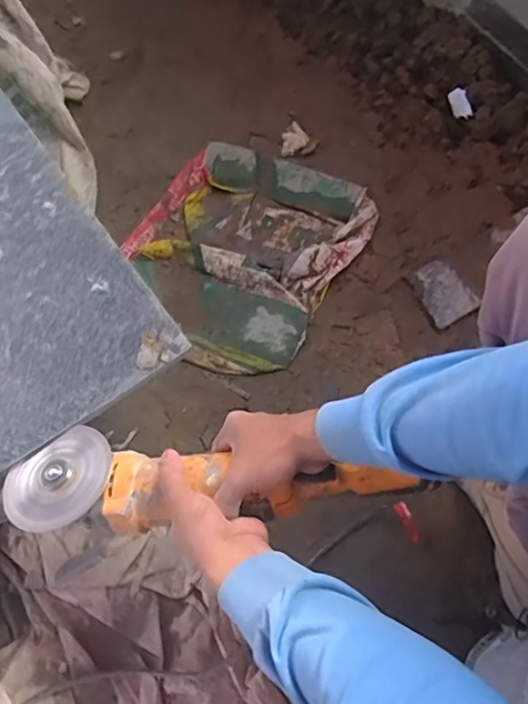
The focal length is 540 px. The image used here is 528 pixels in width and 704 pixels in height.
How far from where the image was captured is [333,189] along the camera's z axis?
900 mm

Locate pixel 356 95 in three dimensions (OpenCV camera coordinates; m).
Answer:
(0.176, -0.489, 1.021)

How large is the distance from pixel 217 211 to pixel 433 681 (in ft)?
2.511

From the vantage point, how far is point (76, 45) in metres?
1.116

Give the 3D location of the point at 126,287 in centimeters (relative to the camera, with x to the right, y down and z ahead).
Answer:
(-15.3, -7.1, 59.4)

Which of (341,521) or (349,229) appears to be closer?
(341,521)

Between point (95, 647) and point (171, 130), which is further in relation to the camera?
point (171, 130)

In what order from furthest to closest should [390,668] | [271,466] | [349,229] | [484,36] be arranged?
[484,36]
[349,229]
[271,466]
[390,668]

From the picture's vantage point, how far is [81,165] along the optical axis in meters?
0.928

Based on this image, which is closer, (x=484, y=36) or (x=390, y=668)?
(x=390, y=668)

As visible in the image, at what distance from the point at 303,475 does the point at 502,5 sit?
94.3 cm

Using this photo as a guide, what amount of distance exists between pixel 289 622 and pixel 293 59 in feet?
3.380

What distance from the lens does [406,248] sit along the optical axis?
2.879 feet

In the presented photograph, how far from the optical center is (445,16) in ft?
3.416

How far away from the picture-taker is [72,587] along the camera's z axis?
2.153 feet

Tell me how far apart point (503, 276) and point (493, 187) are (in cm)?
65.6

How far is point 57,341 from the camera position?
56.5 cm

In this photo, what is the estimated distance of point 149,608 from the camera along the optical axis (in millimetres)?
664

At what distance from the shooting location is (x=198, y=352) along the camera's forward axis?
795 mm

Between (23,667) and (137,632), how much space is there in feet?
0.442

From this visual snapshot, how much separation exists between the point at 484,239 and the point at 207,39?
683 millimetres

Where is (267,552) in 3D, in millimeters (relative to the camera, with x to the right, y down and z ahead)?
(3, 161, 431)

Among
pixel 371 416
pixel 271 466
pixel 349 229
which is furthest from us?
pixel 349 229
